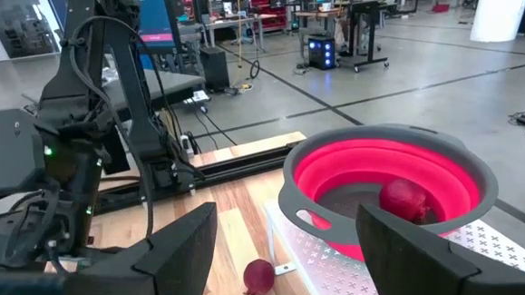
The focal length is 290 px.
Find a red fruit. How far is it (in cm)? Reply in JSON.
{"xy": [260, 271], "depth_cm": 42.6}
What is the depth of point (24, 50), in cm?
538.3
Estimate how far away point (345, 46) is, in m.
4.99
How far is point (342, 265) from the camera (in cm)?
30.2
